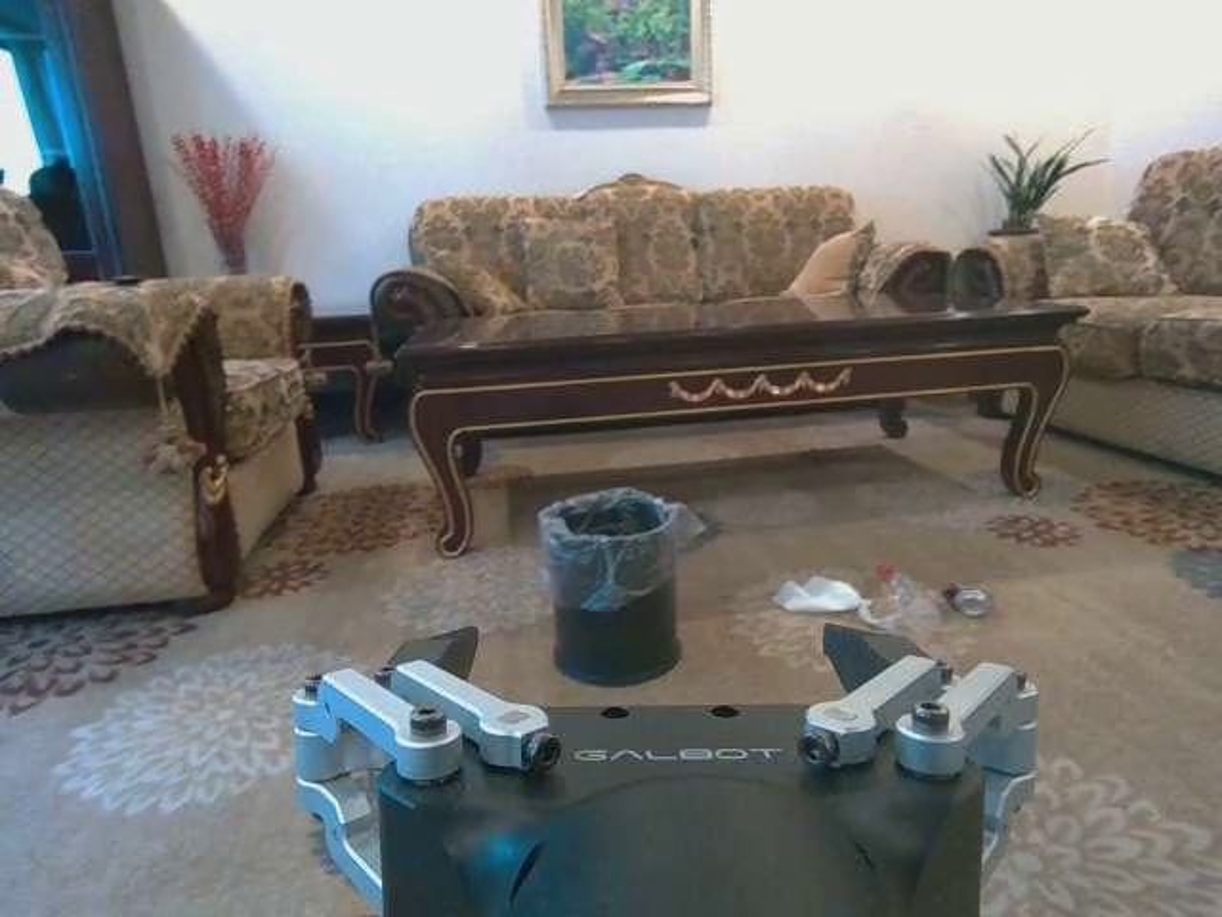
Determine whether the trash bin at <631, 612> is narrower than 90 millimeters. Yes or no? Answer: no
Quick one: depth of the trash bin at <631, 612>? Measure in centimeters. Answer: around 121.9 centimeters
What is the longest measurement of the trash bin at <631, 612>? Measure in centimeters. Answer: around 34.5 centimeters
